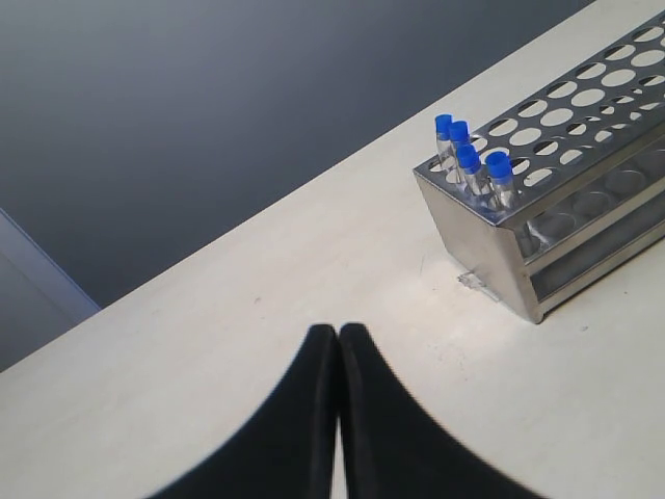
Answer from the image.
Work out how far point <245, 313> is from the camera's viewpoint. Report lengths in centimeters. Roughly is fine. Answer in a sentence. The distance between the lens and point <245, 313> is 53 cm.
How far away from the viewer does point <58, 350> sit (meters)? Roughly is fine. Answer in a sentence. The distance between the lens and point <58, 350> is 0.66 m.
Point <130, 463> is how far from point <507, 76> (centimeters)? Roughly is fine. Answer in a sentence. Taking depth into account, point <507, 76> and point <130, 463> are 61 cm apart.
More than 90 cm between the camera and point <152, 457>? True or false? False
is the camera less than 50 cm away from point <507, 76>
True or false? False
